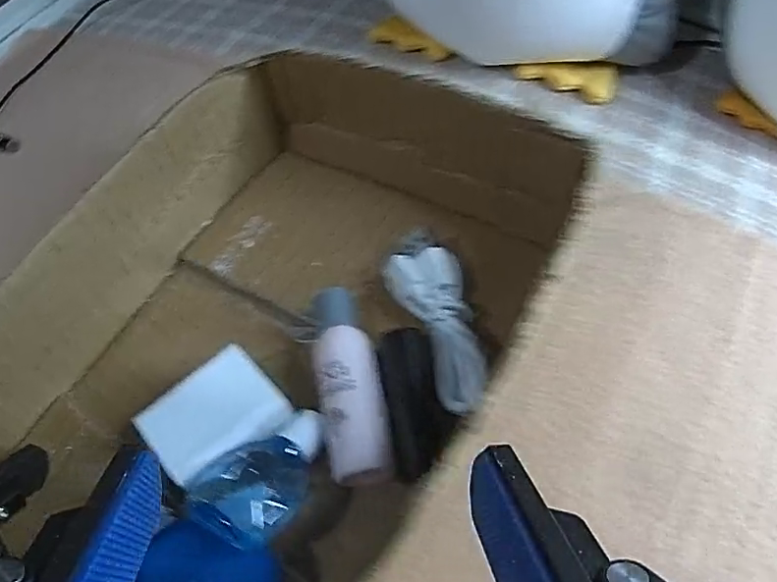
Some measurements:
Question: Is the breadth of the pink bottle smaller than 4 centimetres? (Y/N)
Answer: Y.

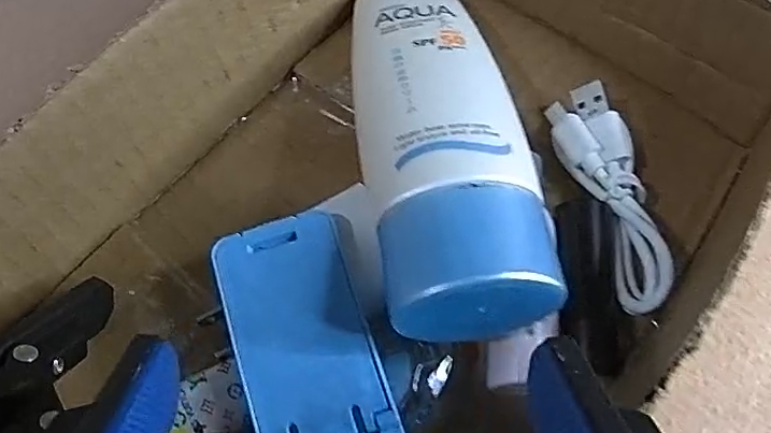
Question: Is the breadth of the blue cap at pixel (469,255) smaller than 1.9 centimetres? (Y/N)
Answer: N.

